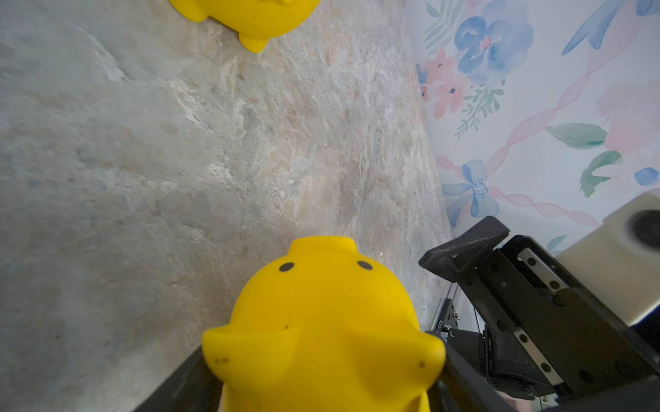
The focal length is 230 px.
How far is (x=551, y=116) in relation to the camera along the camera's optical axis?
0.468m

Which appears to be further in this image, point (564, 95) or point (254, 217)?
point (564, 95)

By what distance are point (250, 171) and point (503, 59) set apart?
0.603m

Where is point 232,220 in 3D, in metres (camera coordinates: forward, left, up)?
(0.157, 0.063, -0.007)

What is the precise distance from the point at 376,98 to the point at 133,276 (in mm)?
359

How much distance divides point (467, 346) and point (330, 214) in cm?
33.7

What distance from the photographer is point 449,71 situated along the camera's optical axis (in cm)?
55.2

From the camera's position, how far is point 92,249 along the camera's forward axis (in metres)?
0.105

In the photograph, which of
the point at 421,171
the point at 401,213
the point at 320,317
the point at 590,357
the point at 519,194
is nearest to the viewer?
the point at 320,317

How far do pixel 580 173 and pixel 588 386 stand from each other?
0.503 m

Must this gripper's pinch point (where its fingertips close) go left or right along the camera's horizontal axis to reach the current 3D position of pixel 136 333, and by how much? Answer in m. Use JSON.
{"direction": "left", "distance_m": 0.092}

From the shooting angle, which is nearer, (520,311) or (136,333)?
(136,333)

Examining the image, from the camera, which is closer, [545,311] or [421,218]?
[545,311]

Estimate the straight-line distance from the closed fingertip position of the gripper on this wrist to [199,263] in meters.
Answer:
0.088

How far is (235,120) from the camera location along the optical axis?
168 mm

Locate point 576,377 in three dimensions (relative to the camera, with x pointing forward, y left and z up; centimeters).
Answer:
(15.1, -16.6, -10.3)

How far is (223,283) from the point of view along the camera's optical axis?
0.147m

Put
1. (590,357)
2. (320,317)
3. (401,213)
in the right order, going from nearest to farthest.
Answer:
(320,317) < (590,357) < (401,213)

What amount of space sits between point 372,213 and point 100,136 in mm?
260

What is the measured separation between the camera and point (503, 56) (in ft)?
1.601

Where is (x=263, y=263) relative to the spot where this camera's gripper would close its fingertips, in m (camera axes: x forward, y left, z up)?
(0.074, 0.046, 0.014)

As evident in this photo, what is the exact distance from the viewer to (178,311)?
0.126 meters

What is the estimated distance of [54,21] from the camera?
4.14 inches

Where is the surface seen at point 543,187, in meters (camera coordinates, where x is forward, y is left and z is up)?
(0.506, -0.481, 0.046)

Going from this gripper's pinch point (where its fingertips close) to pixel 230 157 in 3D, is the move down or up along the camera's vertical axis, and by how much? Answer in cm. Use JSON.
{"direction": "up", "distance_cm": 8.5}

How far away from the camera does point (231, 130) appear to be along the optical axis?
0.165 m

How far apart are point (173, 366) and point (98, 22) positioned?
170 millimetres
